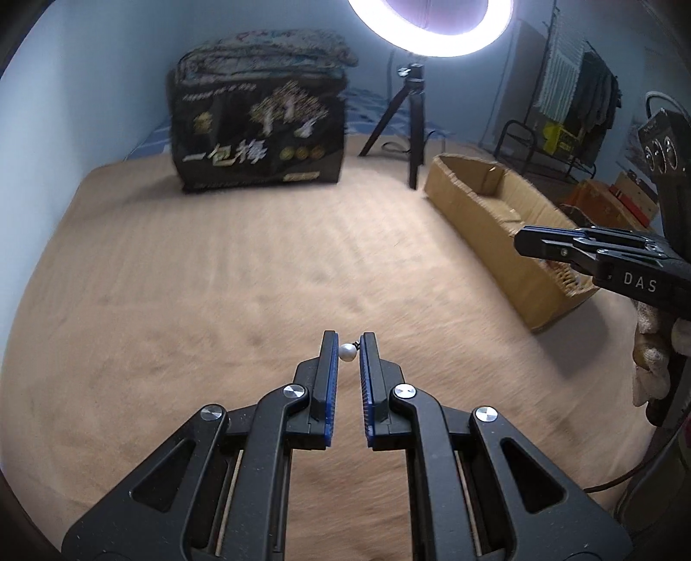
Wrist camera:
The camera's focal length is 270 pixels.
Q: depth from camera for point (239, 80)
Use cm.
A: About 24.4 centimetres.
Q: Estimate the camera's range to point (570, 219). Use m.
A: Its depth is about 1.274 metres.
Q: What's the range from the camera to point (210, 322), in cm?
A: Somewhere near 18.8 centimetres.
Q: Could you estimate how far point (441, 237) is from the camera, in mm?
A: About 302 millimetres from the camera.
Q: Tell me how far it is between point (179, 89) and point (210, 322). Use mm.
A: Around 289 millimetres.
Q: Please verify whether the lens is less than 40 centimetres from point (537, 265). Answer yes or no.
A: Yes
